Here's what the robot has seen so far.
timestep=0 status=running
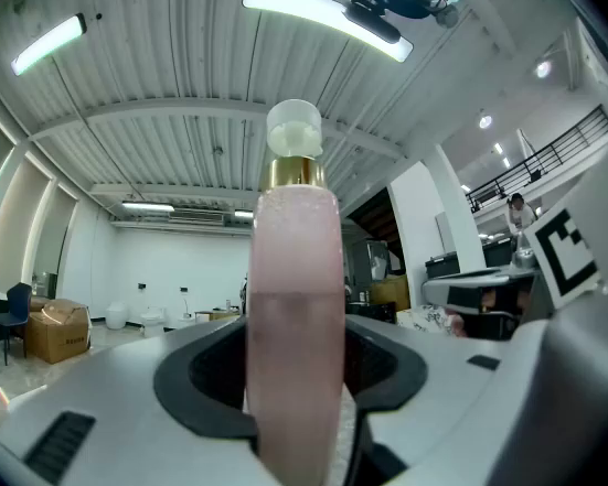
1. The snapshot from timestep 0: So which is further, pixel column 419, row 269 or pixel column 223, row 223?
pixel column 223, row 223
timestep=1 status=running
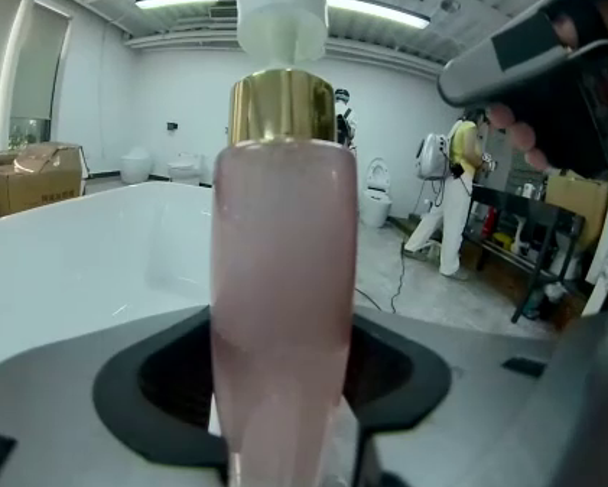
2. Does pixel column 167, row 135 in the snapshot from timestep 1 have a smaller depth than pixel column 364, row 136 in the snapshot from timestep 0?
No.
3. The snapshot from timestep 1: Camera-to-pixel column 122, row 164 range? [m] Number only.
2.80
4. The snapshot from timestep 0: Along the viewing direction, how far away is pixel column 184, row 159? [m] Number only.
2.04
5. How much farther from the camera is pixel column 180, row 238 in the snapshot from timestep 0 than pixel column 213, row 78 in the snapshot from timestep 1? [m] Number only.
0.96
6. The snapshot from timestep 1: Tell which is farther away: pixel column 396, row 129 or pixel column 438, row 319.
pixel column 396, row 129
